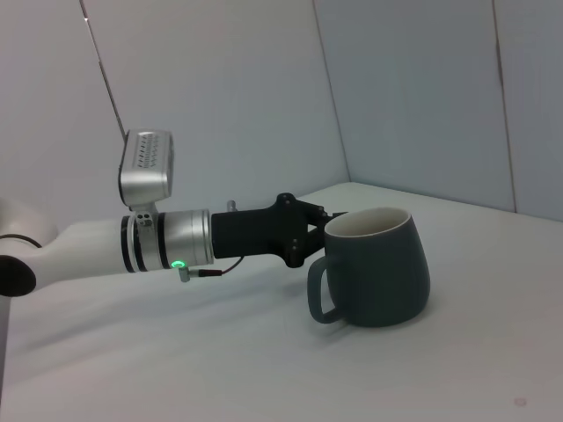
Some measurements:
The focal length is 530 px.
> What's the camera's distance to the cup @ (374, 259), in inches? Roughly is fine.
18 in
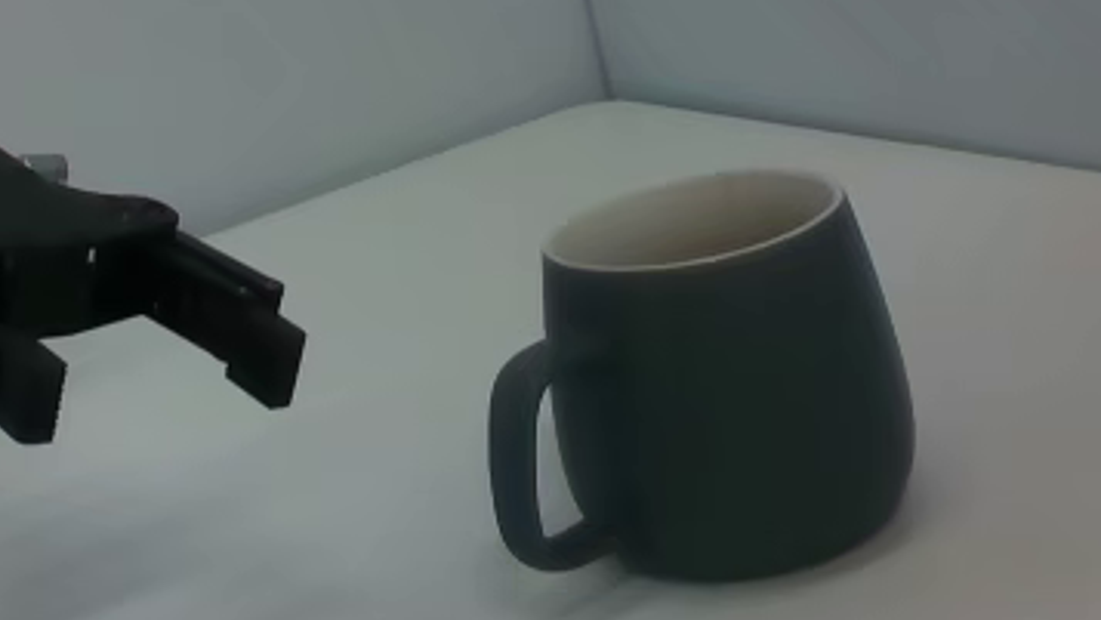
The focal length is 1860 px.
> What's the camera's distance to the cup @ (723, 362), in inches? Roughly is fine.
18 in
